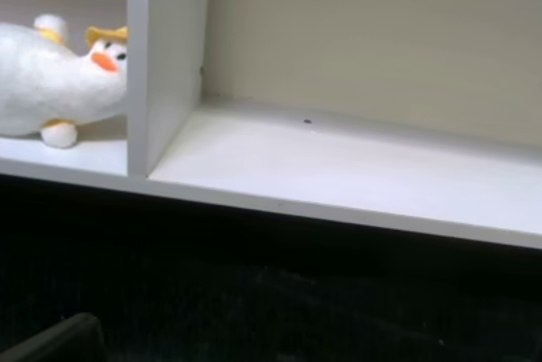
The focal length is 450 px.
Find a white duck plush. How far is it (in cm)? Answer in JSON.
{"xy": [39, 88], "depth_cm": 30.4}
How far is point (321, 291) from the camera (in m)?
0.367
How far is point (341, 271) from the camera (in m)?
0.393
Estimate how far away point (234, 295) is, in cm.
34.7
